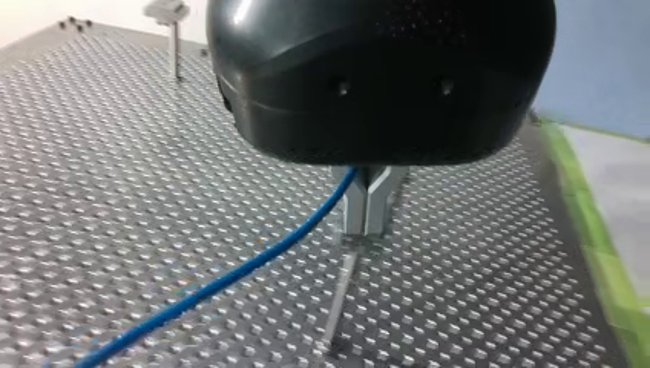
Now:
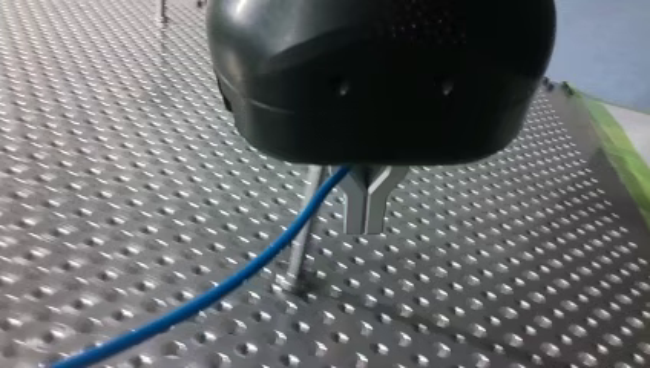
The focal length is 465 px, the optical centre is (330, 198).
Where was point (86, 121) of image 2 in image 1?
[144, 207]
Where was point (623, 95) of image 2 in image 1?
[580, 110]
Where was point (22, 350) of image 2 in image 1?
out of view
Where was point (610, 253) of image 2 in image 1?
[555, 289]
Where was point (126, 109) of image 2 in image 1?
[171, 189]
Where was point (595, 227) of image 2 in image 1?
[545, 265]
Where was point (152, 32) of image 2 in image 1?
[169, 93]
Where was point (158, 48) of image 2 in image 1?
[179, 112]
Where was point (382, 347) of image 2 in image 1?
out of view
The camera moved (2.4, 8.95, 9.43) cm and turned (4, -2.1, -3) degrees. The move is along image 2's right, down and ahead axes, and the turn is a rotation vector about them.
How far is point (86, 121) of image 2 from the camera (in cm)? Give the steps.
Match in image 1: (144, 207)
Lens distortion: small
With the camera's turn undone = (144, 207) rotated by (-4, 2.1, 3) degrees = (162, 230)
Disparity in y = 230 - 121 = 109 px
Pixels from centre = 230 - 198 = 32 px
Depth = (focal length * move down - pixels from centre * move ahead) / disparity = (465 * 8.95 - 32 * 9.43) / 109 = (4161.75 - 301.76) / 109 = 3859.99 / 109 = 35.4 cm
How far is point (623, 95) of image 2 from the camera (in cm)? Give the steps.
Match in image 1: (580, 110)
Lens distortion: small
With the camera's turn undone = (580, 110) rotated by (-4, 2.1, 3) degrees = (603, 155)
Disparity in y = 155 - 95 = 60 px
Pixels from centre = 155 - 198 = -43 px
Depth = (focal length * move down - pixels from centre * move ahead) / disparity = (465 * 8.95 - (-43) * 9.43) / 60 = (4161.75 - (-405.49)) / 60 = 4567.24 / 60 = 76.1 cm
